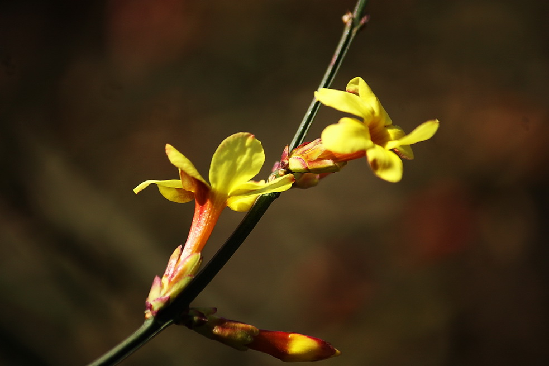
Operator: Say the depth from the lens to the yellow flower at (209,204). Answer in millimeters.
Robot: 89
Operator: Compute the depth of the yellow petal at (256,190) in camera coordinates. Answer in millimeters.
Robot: 83
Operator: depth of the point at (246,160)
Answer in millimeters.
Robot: 84
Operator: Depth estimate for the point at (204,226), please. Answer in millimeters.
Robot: 89
